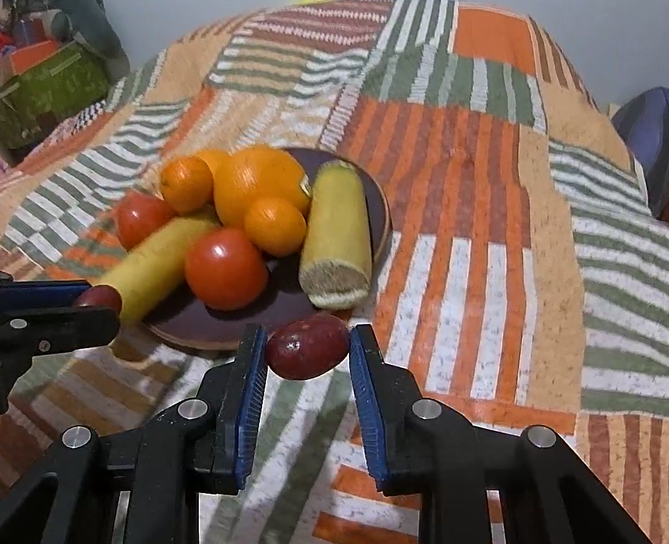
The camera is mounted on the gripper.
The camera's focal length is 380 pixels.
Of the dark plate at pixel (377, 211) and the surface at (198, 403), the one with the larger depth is the dark plate at pixel (377, 211).
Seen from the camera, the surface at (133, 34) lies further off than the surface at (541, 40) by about 771 millimetres.
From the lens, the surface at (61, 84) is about 1097 millimetres away.
